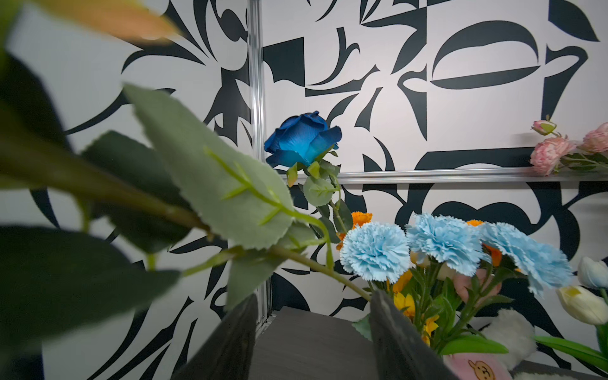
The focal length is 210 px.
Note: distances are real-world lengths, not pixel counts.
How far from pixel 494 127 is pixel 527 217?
212 millimetres

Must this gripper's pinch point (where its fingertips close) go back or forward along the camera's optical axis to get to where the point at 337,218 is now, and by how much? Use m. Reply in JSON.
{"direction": "forward", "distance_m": 0.144}

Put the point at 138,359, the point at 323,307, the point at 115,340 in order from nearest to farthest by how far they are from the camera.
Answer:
the point at 115,340 → the point at 138,359 → the point at 323,307

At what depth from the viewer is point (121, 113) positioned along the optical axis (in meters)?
0.337

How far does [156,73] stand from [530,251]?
1.914ft

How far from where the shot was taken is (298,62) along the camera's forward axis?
638mm

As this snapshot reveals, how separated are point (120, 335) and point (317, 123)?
44.6 centimetres

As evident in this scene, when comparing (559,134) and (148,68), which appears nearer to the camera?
(148,68)

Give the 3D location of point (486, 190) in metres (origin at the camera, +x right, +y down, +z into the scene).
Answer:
(0.433, 0.019, 0.522)

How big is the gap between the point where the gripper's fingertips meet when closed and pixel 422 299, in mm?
214

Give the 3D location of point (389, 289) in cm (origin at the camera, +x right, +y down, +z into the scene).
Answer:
(9.8, 12.3, 26.1)

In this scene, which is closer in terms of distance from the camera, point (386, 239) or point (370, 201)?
point (386, 239)

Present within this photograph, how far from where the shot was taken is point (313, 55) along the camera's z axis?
0.623 meters

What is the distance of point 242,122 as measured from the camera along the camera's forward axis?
0.631m

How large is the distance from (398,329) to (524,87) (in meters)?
0.659

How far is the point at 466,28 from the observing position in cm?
50.4

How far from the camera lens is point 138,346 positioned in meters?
0.365

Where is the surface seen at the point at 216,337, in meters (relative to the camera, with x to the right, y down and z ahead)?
(-0.029, 0.044, 0.065)

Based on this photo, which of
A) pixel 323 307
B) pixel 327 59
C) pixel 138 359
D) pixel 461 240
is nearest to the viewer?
pixel 461 240

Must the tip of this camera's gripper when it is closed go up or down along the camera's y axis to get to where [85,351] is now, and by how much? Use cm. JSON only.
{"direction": "down", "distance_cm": 17.6}

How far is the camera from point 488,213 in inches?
20.60

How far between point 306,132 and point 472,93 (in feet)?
1.727

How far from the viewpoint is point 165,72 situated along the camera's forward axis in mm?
412

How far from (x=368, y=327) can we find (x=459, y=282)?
0.125m

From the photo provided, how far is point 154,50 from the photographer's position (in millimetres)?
393

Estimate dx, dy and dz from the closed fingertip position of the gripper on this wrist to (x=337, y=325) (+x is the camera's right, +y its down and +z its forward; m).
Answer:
(0.079, 0.327, 0.506)

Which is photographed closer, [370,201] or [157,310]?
[157,310]
